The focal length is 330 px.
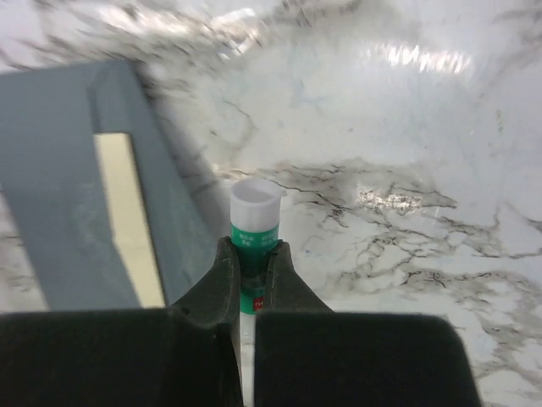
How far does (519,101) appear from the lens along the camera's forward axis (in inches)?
6.52

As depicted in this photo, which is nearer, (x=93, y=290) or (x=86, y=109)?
(x=86, y=109)

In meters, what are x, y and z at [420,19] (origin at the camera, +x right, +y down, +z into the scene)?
(0.071, -0.090, 0.159)

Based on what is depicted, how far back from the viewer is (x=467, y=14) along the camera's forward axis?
0.16 metres

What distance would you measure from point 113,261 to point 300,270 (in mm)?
134

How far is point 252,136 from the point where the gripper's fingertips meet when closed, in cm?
7.3

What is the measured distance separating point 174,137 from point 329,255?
12.0cm

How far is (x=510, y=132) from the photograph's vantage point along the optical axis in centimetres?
17.1

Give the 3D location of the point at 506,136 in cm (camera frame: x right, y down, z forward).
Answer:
(12.2, -3.6, 17.2)

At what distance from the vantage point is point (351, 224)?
7.96 inches

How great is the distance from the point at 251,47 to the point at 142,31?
2.39 inches

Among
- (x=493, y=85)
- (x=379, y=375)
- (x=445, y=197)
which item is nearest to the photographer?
(x=379, y=375)

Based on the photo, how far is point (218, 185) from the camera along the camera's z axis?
20.5cm

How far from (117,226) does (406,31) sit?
0.687 feet

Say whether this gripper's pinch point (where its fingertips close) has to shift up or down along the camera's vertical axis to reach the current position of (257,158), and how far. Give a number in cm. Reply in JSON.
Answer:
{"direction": "up", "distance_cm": 4.7}

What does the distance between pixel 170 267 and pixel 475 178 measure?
0.20m

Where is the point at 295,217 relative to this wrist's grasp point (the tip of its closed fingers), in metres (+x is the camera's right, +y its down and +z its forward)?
(0.020, -0.012, 0.057)

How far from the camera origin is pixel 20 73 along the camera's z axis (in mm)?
197

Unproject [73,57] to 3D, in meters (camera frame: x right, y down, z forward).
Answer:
(-0.116, -0.086, 0.190)

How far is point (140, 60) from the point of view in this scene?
0.18 m

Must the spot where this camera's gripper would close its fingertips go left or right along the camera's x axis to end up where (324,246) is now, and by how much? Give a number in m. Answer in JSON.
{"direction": "right", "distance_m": 0.038}

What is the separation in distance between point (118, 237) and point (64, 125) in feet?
0.26

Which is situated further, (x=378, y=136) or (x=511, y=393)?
(x=511, y=393)

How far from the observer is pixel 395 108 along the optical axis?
6.90 inches

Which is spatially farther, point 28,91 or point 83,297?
point 83,297

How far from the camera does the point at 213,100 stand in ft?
0.61

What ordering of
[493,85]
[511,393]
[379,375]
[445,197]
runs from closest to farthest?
[379,375] < [493,85] < [445,197] < [511,393]
